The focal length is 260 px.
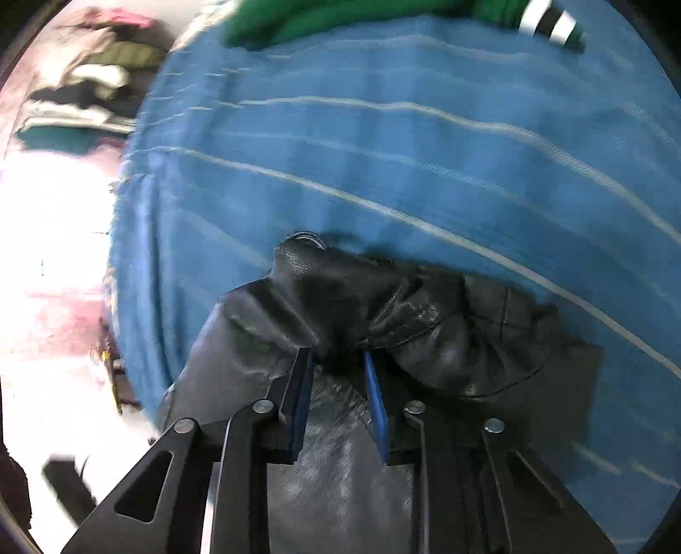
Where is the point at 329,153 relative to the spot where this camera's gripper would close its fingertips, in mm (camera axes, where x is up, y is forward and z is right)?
(112, 10, -9)

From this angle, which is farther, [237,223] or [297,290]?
[237,223]

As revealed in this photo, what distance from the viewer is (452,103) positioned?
0.10 metres

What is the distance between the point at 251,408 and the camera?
2.95 inches

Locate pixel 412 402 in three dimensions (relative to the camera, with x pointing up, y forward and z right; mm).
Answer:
(-38, 76, 22)

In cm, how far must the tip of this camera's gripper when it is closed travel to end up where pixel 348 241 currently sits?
5.9

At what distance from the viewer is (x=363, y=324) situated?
0.11 metres

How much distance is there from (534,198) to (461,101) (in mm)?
60

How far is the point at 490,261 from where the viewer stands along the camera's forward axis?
102mm

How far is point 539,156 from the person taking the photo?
0.08 metres

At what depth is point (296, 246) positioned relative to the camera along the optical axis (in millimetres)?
123

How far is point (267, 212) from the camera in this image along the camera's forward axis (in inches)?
6.58

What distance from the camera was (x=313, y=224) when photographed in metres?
0.15

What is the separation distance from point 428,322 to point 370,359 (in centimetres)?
2.7

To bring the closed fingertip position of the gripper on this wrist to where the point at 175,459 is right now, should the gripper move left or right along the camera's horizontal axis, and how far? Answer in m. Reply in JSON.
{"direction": "left", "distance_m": 0.048}

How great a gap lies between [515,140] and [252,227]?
169 millimetres

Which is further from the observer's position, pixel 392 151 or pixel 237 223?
pixel 237 223

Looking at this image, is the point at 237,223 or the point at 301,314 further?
the point at 237,223

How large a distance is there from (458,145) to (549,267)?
68 mm

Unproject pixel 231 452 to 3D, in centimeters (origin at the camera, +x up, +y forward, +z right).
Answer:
(-4.5, 5.5, -3.0)

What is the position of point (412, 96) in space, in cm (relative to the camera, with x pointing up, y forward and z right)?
(10.0, 11.2, 3.7)

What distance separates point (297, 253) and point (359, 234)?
34 millimetres

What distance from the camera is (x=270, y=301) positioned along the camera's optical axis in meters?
0.12

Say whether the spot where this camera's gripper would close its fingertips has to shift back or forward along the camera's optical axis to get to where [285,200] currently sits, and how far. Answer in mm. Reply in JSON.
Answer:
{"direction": "forward", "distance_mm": 30}
